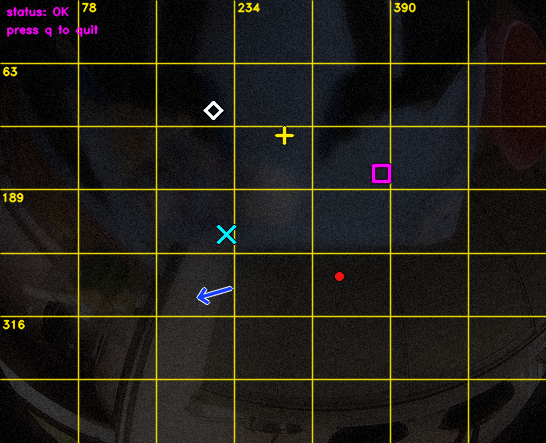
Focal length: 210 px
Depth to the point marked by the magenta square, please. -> 20.1 centimeters
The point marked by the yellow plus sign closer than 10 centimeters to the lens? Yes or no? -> no
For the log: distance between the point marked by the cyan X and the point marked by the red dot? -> 53.7 centimeters
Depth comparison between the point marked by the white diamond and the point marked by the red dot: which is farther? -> the point marked by the red dot
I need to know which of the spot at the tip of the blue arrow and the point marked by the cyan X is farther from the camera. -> the spot at the tip of the blue arrow
